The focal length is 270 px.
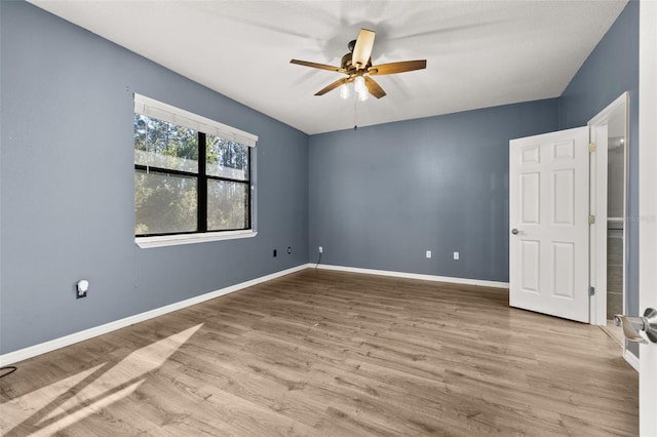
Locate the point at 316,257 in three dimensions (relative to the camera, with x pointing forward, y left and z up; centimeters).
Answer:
(570, 25, -82)

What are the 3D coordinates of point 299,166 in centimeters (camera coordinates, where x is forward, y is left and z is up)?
(548, 59, 104)

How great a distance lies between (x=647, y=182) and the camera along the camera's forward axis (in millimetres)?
620

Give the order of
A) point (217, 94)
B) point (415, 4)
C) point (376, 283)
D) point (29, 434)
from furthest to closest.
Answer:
point (376, 283) > point (217, 94) > point (415, 4) > point (29, 434)

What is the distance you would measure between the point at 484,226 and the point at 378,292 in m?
2.00

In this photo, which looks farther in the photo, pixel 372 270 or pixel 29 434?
pixel 372 270

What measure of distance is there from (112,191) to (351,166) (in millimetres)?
3781

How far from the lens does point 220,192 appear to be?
3893mm

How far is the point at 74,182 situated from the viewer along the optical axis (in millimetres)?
2389

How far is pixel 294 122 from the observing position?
4.98 meters

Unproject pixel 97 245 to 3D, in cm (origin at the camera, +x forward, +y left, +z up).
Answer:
(253, 214, -25)

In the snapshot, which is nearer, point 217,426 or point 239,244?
point 217,426

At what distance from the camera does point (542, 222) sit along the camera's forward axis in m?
3.11

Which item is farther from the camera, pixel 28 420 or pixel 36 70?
pixel 36 70

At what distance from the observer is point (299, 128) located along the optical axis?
5.36 metres

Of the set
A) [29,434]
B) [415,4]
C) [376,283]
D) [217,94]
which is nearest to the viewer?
[29,434]

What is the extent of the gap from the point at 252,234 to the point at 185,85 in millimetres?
2164

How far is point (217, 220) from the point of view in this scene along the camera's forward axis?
385 centimetres

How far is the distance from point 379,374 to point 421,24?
2.84 metres

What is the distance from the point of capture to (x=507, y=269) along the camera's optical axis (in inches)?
162

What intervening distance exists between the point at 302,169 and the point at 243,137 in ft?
5.49

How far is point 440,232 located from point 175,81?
433 centimetres

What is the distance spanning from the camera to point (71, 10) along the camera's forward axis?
7.29ft
